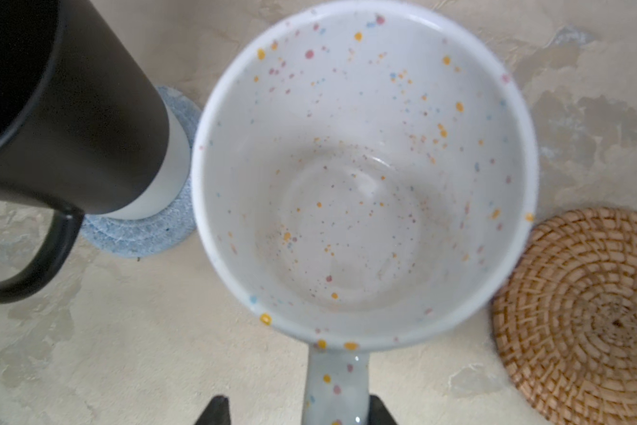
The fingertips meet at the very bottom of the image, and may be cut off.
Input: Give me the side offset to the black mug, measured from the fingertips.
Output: Left 8.0 cm
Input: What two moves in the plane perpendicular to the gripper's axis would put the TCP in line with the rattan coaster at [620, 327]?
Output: Right 16.0 cm, down 2.0 cm
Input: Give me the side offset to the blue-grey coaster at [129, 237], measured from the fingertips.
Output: Left 9.8 cm
